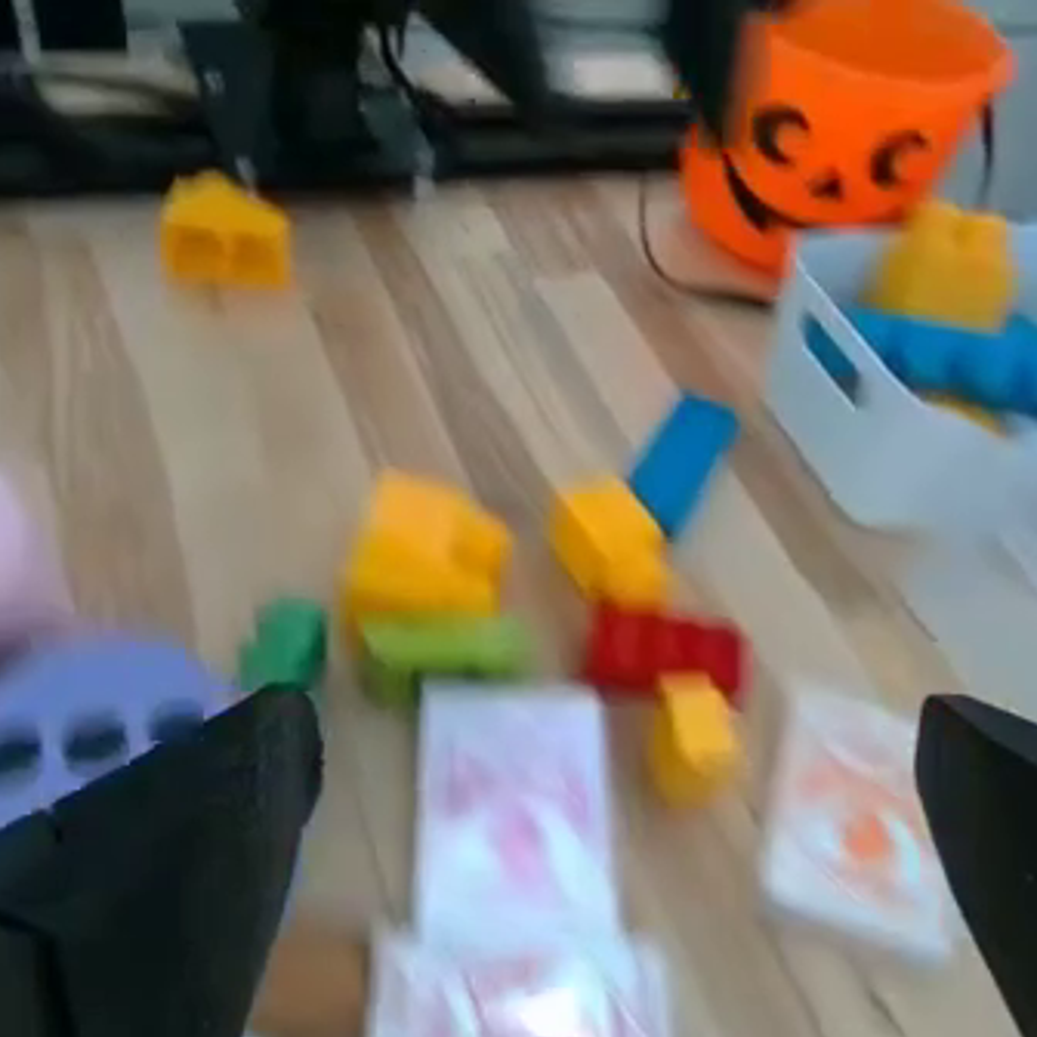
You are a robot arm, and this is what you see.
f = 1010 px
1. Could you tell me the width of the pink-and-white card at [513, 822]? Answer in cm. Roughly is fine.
Around 6cm, I'd say.
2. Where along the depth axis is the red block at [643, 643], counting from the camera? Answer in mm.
Looks like 392mm.
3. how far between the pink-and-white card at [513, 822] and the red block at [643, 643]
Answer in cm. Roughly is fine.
It comes to 9cm.
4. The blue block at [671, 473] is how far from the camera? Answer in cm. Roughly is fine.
Looks like 47cm.
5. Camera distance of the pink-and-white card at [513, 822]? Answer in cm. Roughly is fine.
The depth is 34cm.
